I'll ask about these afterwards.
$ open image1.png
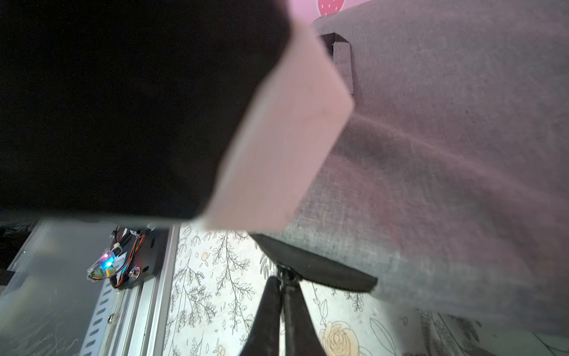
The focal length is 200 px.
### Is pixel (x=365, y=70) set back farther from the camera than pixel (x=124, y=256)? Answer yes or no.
No.

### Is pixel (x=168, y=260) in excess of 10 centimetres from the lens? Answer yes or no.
Yes.

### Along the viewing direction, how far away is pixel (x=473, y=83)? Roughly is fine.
Around 14 centimetres.

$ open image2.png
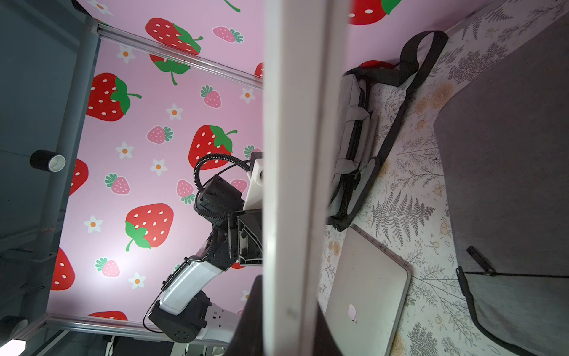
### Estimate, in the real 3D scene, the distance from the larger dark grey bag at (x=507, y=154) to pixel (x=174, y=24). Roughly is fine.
Around 82 centimetres.

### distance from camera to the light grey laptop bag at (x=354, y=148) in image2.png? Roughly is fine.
Its depth is about 53 centimetres.

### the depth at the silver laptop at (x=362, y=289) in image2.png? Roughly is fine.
Around 43 centimetres.

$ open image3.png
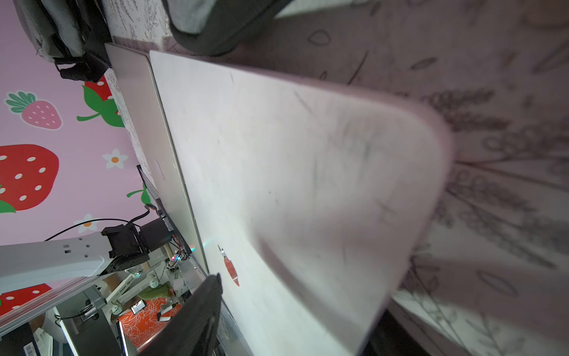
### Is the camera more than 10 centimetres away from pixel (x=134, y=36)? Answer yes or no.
Yes.

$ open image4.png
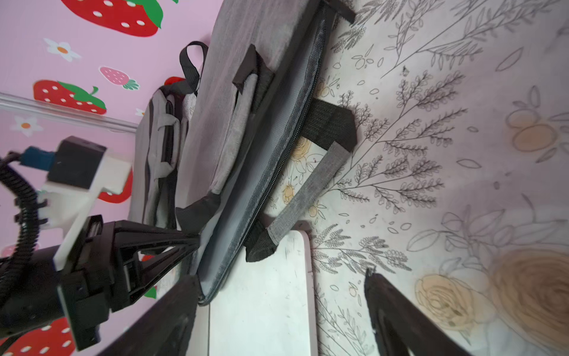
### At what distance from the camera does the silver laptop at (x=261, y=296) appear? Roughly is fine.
About 22 centimetres from the camera.

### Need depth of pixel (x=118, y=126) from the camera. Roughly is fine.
Looks like 77 centimetres.

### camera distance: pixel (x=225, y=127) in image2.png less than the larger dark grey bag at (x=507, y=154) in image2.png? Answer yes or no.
No.

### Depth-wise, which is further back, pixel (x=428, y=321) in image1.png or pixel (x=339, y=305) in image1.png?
Pixel (x=339, y=305) in image1.png is farther.

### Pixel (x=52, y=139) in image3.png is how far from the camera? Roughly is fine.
Approximately 54 centimetres.

